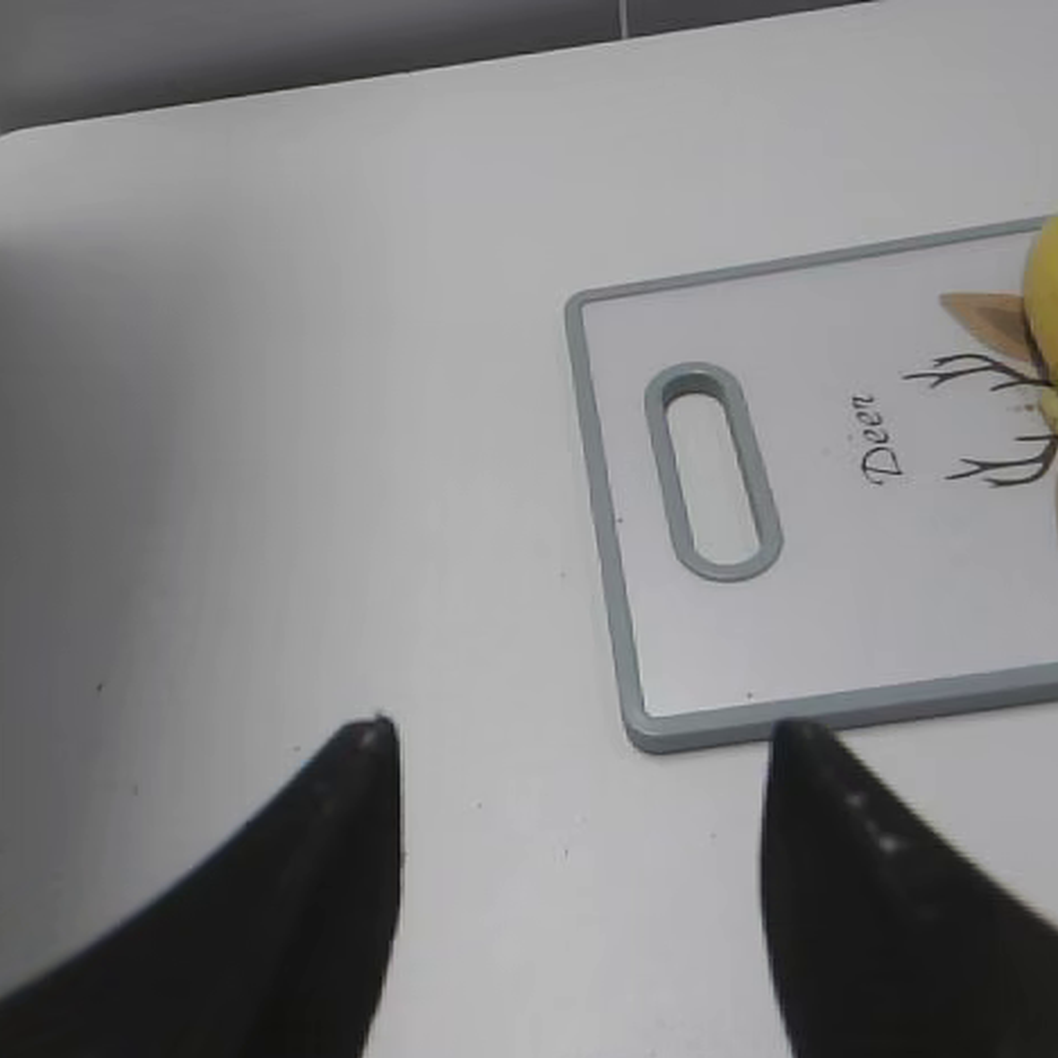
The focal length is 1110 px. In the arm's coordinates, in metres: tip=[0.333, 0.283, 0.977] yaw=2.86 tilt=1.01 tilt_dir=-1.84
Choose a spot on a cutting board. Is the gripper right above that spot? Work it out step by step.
Cutting board: at (690, 679)
Spot straight below the gripper: below the picture
Gap right in the picture ≈ 0.037 m
Gap up in the picture ≈ 0.135 m
Picture right, in the arm's axes = (cos(yaw), sin(yaw)) = (cos(2.86), sin(2.86)) = (-0.961, 0.278)
Picture up, in the arm's axes = (-sin(yaw), cos(yaw)) = (-0.278, -0.961)
Move = gap right × picture right + gap up × picture up = 0.037 × (-0.961, 0.278) + 0.135 × (-0.278, -0.961) = (-0.073, -0.119) m
New position = tip + move = (0.333, 0.283) + (-0.073, -0.119) = (0.260, 0.164) m
Distance to move = √((-0.073)² + (-0.119)²) = 0.140 m
Lined up (within 0.02 m)? 0.140 ≥ 0.02, so no
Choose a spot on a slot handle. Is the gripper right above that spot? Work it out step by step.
Slot handle: at (715, 469)
Spot straight below the gripper: below the picture
Gap right in the picture ≈ 0.053 m
Gap up in the picture ≈ 0.229 m
Picture right, in the arm's axes = (cos(yaw), sin(yaw)) = (cos(2.86), sin(2.86)) = (-0.961, 0.278)
Picture up, in the arm's axes = (-sin(yaw), cos(yaw)) = (-0.278, -0.961)
Move = gap right × picture right + gap up × picture up = 0.053 × (-0.961, 0.278) + 0.229 × (-0.278, -0.961) = (-0.115, -0.205) m
New position = tip + move = (0.333, 0.283) + (-0.115, -0.205) = (0.218, 0.078) m
Distance to move = √((-0.115)² + (-0.205)²) = 0.235 m
Lined up (within 0.02 m)? 0.235 ≥ 0.02, so no
